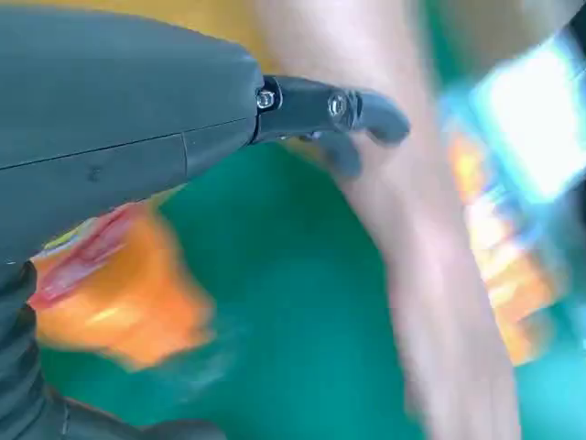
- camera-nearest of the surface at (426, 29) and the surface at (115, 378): The surface at (115, 378)
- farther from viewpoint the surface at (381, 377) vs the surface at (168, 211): The surface at (381, 377)
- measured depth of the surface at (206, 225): 289 mm
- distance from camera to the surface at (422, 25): 482 mm
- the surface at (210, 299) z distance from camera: 279 mm
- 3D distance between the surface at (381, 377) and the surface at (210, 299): 173 mm
